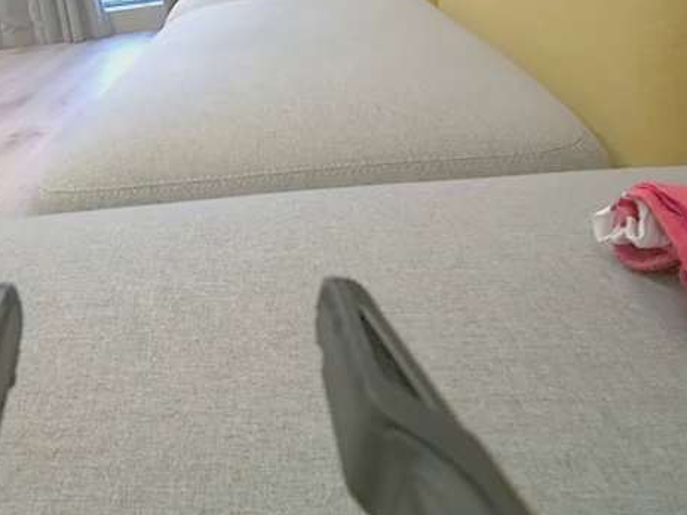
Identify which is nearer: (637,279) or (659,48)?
(637,279)

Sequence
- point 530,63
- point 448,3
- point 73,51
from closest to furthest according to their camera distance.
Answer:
point 530,63
point 448,3
point 73,51

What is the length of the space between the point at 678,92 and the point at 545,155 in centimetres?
10.9

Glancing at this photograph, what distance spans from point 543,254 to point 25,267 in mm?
279

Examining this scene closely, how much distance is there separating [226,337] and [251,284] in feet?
0.160

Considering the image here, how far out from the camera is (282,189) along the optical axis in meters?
0.675

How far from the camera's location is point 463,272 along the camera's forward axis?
381 millimetres

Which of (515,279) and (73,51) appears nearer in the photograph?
(515,279)

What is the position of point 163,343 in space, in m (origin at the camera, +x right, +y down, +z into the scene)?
(-0.079, 0.039, 0.321)

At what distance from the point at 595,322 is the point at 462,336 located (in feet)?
0.188

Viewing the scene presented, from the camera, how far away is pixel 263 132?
710 millimetres

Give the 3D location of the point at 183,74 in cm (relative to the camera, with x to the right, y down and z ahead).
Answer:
(-20.3, -23.6, 92.2)

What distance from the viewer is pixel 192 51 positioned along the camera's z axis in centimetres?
105.0

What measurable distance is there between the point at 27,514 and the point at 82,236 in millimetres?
239

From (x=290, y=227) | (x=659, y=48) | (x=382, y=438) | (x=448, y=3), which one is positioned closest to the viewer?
(x=382, y=438)

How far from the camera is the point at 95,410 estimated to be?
281 mm

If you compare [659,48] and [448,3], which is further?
[448,3]

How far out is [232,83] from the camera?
841mm

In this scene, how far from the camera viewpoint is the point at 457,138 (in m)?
0.695

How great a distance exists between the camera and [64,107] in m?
2.347

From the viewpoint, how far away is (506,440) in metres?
0.275

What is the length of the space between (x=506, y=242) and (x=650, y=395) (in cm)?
13.2

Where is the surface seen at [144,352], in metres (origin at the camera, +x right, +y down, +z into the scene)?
(-0.087, 0.042, 0.314)
